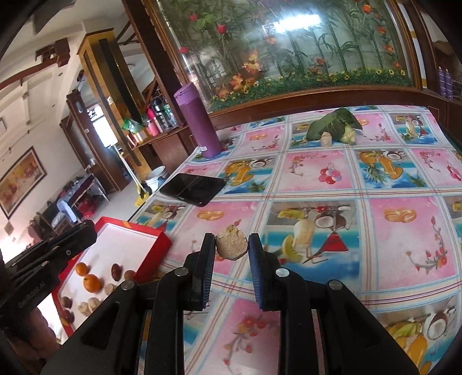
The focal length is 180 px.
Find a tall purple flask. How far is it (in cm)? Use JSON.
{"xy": [188, 99], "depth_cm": 41.1}
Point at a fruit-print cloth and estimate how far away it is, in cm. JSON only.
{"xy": [369, 214], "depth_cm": 17.2}
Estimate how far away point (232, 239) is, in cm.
12.2
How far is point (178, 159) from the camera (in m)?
1.64
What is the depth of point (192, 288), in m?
0.07
